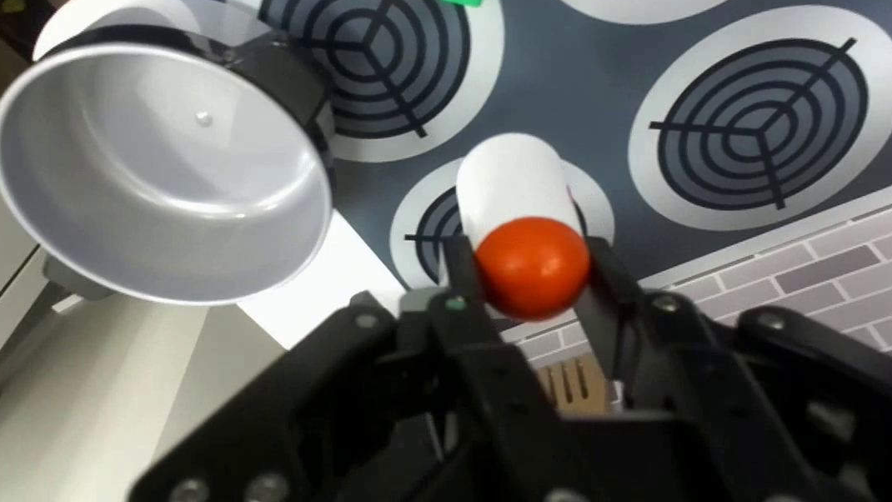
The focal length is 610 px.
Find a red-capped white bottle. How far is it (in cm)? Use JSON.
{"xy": [513, 184], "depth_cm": 16.9}
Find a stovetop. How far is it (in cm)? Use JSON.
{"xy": [568, 81], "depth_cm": 26.7}
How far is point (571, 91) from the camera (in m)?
0.270
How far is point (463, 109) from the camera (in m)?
0.277
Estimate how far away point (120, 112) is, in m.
0.278
